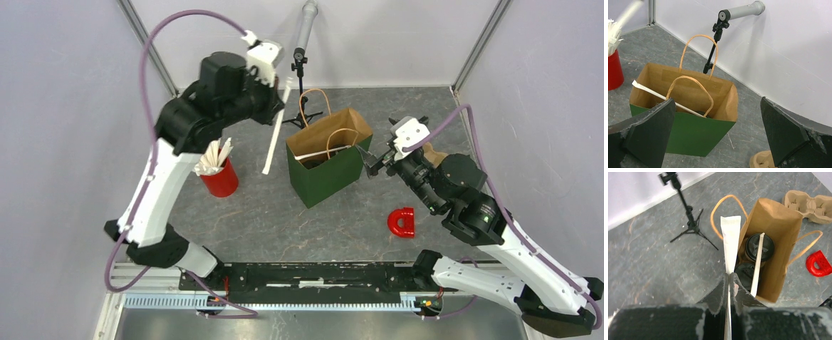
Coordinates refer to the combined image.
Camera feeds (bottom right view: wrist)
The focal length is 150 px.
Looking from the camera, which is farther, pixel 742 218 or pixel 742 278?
pixel 742 218

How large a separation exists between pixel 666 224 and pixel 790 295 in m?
0.55

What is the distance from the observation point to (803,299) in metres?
0.54

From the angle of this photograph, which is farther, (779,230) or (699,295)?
(699,295)

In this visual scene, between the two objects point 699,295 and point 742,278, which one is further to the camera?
point 699,295

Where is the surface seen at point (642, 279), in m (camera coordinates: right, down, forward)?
(-0.282, 0.086, 0.573)

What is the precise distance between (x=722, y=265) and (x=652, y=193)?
40.4 cm

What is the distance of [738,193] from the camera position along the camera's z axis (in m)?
0.66

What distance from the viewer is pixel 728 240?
0.437 ft

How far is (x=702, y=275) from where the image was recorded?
1.868 ft

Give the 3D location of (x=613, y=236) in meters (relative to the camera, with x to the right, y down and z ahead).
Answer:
(-0.415, -0.074, 0.619)

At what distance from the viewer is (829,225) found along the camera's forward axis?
60.8 cm

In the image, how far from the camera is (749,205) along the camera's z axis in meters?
0.64

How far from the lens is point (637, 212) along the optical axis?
0.64m

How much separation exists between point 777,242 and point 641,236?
1.684 ft

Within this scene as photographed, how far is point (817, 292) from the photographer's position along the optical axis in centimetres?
54.1

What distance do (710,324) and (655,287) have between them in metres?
0.58
